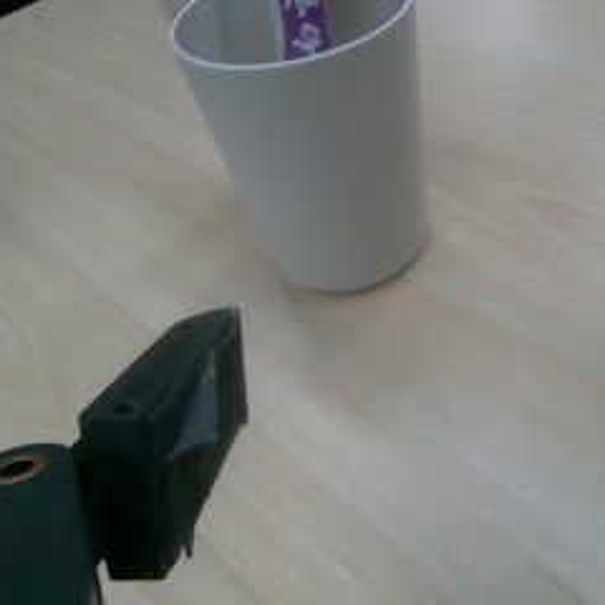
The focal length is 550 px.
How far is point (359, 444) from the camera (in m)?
0.180
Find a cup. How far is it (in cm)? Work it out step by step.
Position in the image: (318, 152)
Endpoints: (219, 148), (420, 136)
Size in pixels = √((420 - 219)² + (148 - 136)²) = 201 px
Actual size ≈ 6.6 cm
Depth = focal length × actual size / size in pixels = 550 × 6.6 / 201 = 18.1 cm
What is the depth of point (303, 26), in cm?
16.5
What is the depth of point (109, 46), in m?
0.413
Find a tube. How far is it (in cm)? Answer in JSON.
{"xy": [306, 28], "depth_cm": 16.6}
